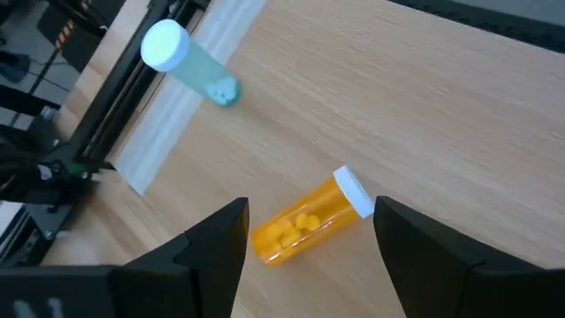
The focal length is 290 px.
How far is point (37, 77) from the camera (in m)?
2.203
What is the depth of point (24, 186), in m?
0.392
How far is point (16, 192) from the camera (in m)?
0.388
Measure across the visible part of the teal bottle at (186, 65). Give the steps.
Actual size ≈ 6.4 cm
Edges: (148, 30), (228, 105)
Size in pixels = √((228 - 148)² + (105 - 30)²) = 110 px
